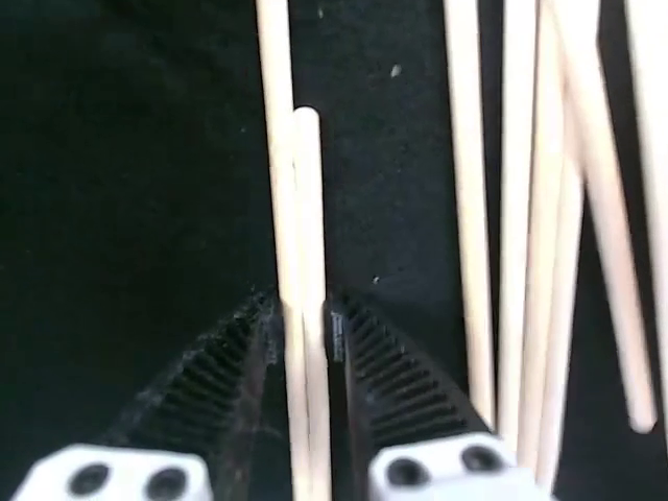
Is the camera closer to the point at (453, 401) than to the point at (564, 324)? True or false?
True
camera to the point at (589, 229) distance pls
4.8 in
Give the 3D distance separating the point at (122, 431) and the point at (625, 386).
5.4 in
